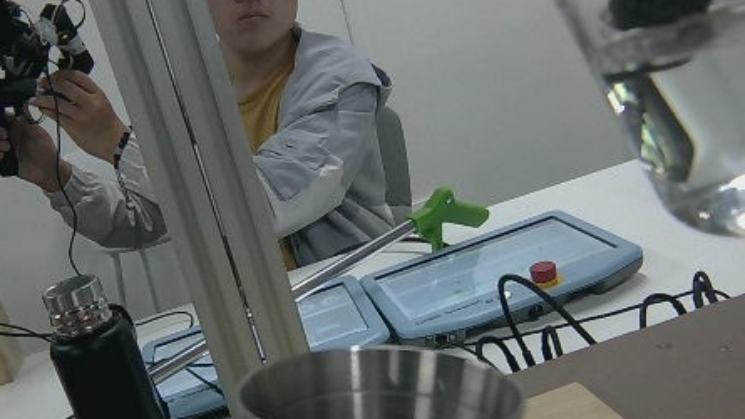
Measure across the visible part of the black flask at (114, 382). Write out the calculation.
Physical size: about 6.7 cm
Edge pixels: (69, 400), (146, 370)
Size in pixels = sqrt((146 - 69)^2 + (400 - 370)^2) = 83 px
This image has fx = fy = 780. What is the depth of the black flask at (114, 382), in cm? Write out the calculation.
Distance = focal length * physical size / size in pixels = 780 * 6.7 / 83 = 63.0 cm
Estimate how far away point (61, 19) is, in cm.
106.3
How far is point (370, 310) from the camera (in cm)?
92.3
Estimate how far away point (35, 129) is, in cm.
115.6
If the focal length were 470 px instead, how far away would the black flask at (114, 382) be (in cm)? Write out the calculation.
Distance = focal length * physical size / size in pixels = 470 * 6.7 / 83 = 37.9 cm
